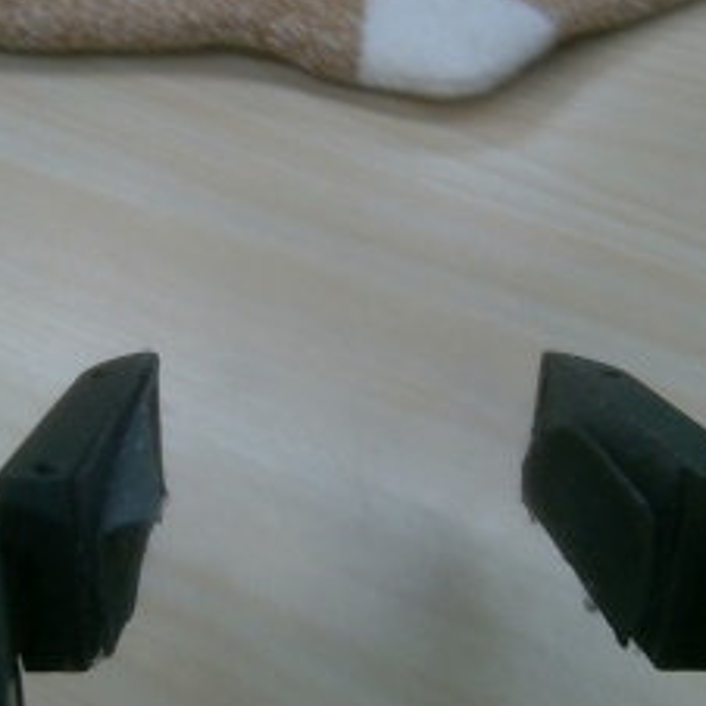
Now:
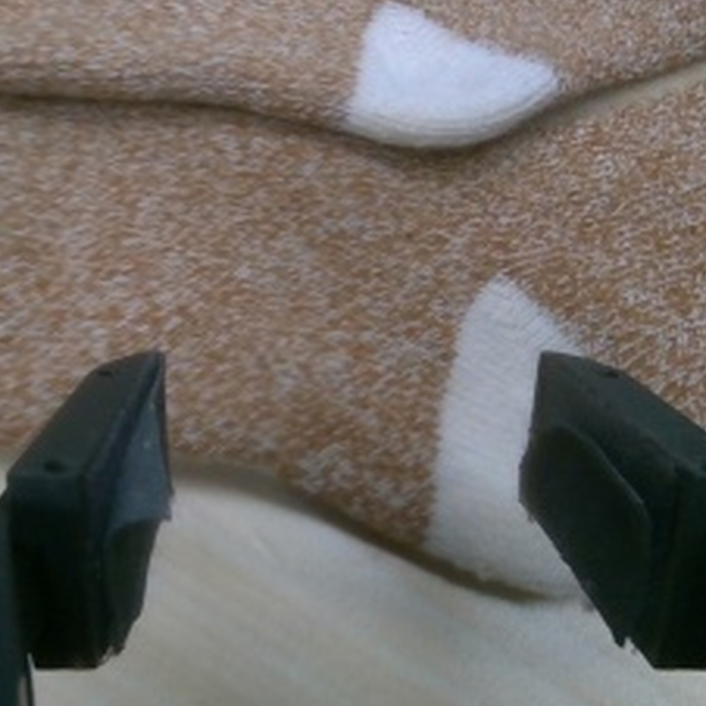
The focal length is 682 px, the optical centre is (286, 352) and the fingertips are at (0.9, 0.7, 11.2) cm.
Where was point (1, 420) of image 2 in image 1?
[60, 22]
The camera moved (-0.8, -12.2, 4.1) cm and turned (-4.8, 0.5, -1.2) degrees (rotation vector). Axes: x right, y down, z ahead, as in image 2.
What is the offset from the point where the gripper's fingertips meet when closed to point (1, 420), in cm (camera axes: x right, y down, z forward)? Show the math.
Same point in image 1: (60, 22)
Lens distortion: small
Corrected for the turn = (60, 22) rotated by (4.8, -0.5, 1.2) degrees = (51, -58)
Parallax in y = -58 - 420 = -478 px
Pixels from centre = -58 - 352 = -410 px
Depth = (focal length · move down - pixels from centre · move ahead) / parallax = (682 · (-12.2) - (-410) · 4.1) / (-478) = (-8320.4 - (-1681)) / (-478) = -6639.4 / (-478) = 13.9 cm
Right of the camera = (x - centre x) · depth / focal length = (1 - 286) · 13.9 / 682 = -5.8 cm
Down from the camera = (y - centre y) · depth / focal length = (420 - 352) · 13.9 / 682 = 1.4 cm
Offset = (right, down, depth) - fingertips = (-5.8, 1.4, 13.9) - (0.9, 0.7, 11.2) = (-6.7, 0.7, 2.7) cm
Between the fingers? no
